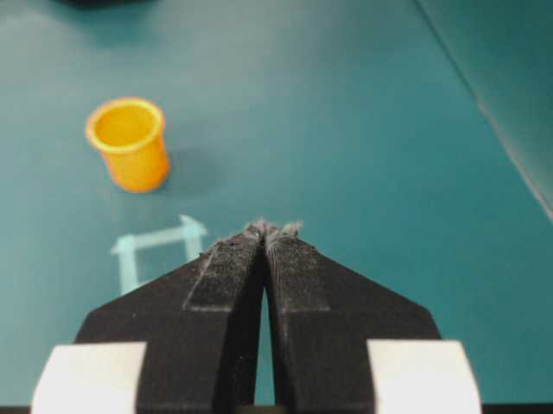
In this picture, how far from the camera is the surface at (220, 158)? 51.5 centimeters
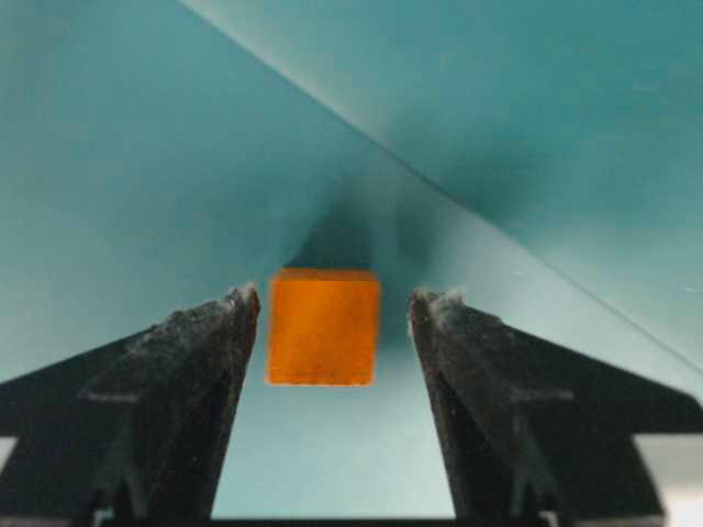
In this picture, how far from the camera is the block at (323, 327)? 16.4 centimeters
